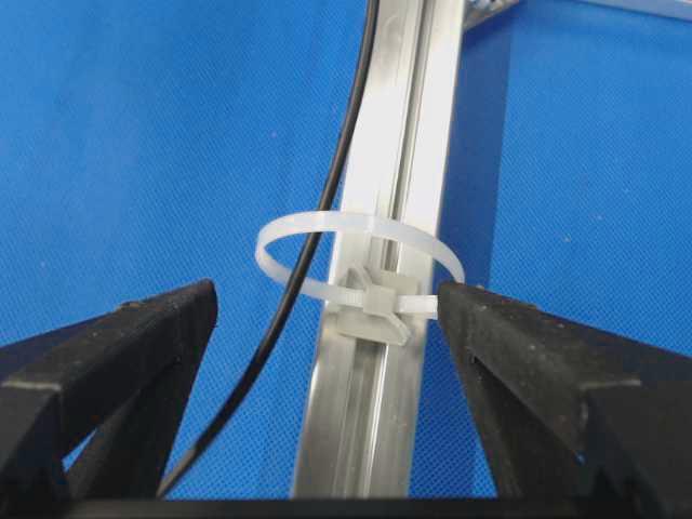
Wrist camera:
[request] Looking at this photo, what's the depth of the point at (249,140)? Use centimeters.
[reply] about 23.5cm
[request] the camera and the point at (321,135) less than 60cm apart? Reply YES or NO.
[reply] YES
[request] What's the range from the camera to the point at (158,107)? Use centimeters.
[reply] about 23.8cm
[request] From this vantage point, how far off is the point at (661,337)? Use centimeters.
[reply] about 21.5cm
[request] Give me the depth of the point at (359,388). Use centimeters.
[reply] about 17.4cm
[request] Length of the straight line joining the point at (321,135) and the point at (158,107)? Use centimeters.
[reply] about 5.6cm
